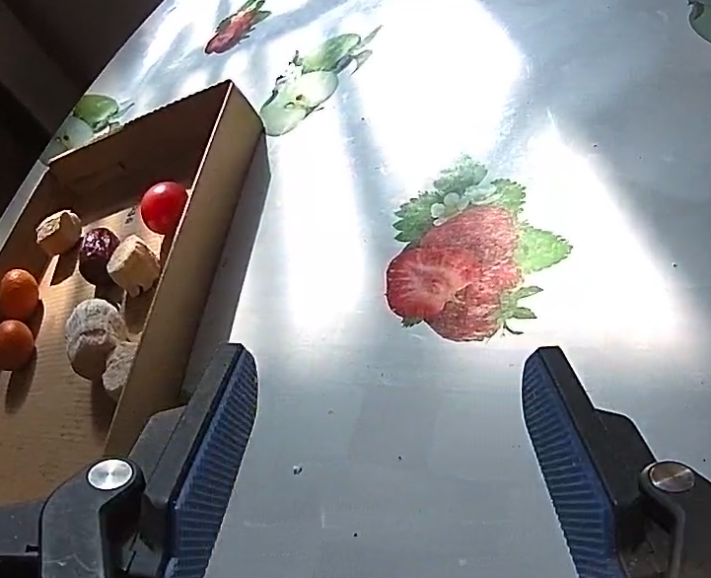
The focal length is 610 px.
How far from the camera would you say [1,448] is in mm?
319

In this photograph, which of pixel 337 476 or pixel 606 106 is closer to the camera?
pixel 337 476

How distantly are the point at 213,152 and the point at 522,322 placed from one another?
0.624 ft

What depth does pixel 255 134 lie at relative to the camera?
357mm

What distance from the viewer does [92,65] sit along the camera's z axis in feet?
6.463

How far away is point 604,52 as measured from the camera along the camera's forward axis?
25.3 cm

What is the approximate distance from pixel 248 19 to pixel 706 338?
1.511 feet

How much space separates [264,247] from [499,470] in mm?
167

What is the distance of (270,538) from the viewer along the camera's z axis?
207 millimetres

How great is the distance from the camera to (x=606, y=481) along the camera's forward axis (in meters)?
0.078

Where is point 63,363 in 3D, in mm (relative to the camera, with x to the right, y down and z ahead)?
(-172, 49, 328)

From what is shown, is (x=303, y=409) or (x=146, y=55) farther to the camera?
(x=146, y=55)

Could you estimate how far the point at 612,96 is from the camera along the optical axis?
236mm

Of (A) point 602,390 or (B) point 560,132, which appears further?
(B) point 560,132

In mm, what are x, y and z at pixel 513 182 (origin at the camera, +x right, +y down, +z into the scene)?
(65, -43, 240)

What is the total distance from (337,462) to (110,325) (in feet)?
0.473

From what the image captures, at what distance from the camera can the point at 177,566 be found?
0.075 metres
